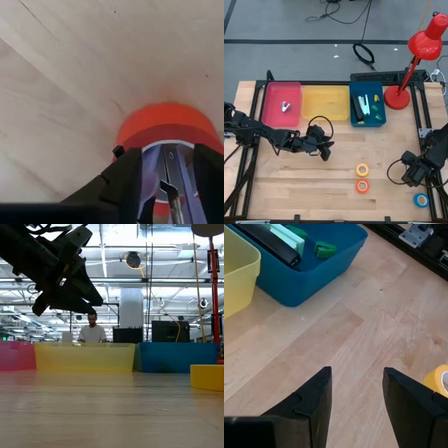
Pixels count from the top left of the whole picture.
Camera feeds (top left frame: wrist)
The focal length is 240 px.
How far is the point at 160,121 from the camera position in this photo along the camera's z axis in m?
0.113

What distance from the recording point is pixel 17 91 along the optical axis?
142mm

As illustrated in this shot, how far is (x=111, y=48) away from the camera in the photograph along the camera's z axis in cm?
12.3

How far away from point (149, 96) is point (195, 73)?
0.028m

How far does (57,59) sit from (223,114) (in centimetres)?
9.6

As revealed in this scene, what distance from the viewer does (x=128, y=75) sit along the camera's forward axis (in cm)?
12.7

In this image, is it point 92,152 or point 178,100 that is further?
point 92,152

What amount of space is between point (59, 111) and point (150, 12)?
74mm

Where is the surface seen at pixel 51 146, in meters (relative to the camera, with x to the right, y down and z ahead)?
(-0.037, 0.021, 0.155)

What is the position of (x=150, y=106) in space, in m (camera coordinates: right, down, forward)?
(0.021, -0.003, 0.132)

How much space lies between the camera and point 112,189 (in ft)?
0.211

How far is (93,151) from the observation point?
152 mm

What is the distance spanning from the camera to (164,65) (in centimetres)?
12.2

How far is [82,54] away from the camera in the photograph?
0.415 feet

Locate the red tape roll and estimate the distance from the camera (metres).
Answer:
(165,127), 0.111 metres

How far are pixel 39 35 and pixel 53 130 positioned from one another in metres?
0.055

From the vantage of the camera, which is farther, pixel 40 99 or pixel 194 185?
pixel 40 99

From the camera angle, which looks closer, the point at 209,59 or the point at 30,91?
the point at 209,59
